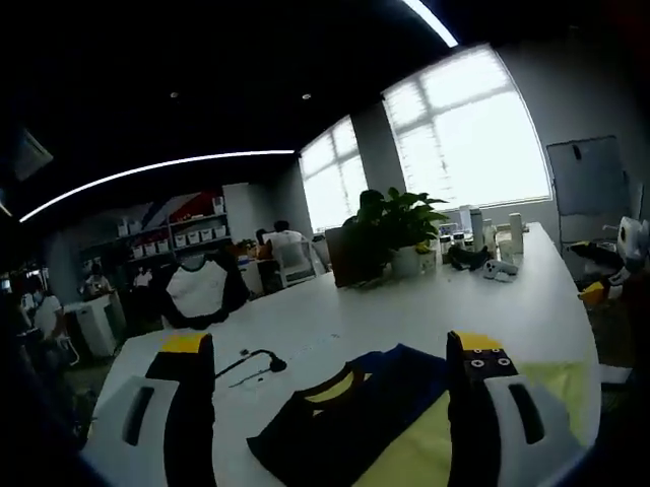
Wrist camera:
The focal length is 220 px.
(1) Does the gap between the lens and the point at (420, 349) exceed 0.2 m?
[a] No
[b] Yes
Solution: b
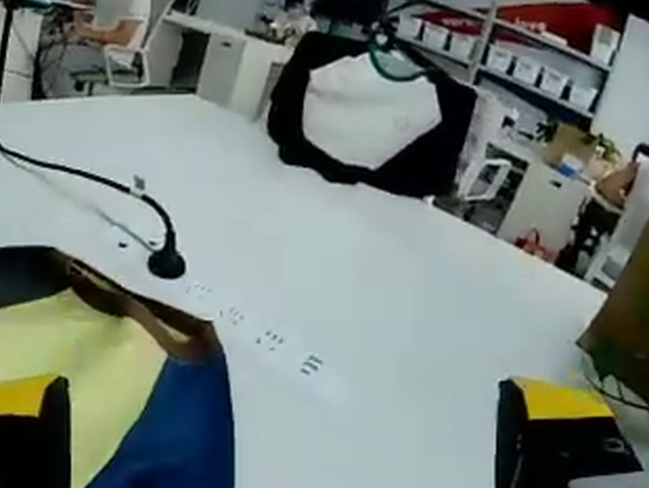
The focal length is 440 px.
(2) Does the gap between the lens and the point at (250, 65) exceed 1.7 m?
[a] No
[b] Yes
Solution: b
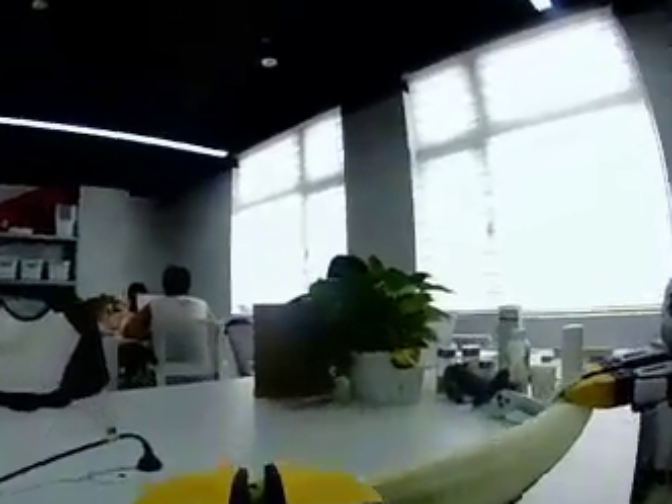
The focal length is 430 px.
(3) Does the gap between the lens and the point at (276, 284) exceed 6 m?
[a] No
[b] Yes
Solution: a
